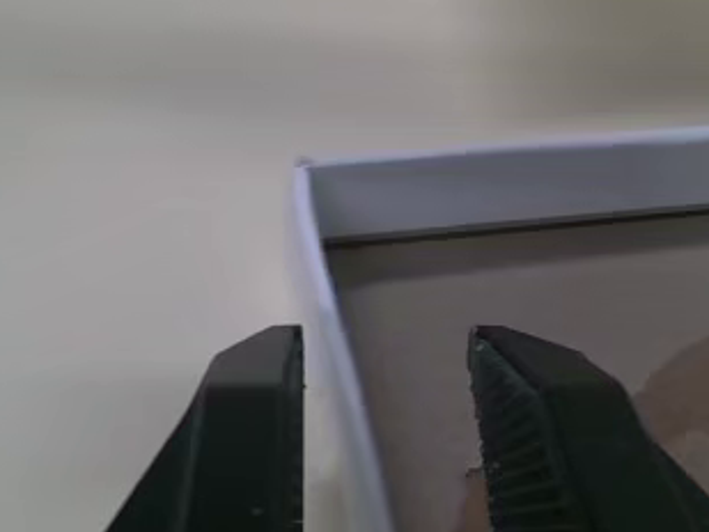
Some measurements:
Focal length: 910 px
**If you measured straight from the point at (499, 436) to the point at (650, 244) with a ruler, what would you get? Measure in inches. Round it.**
roughly 3 inches

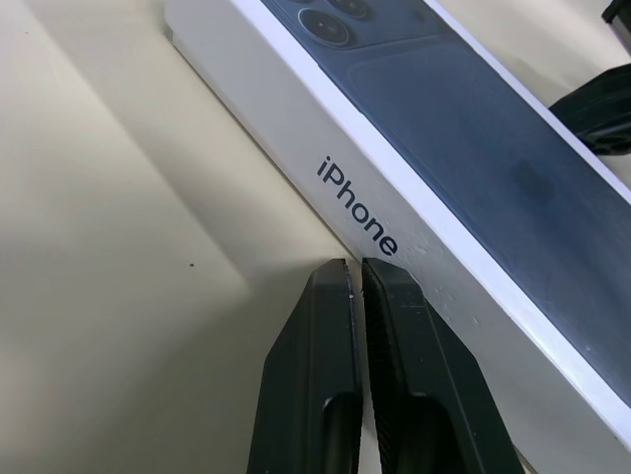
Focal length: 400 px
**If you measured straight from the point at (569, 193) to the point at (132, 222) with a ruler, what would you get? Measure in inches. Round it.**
roughly 5 inches

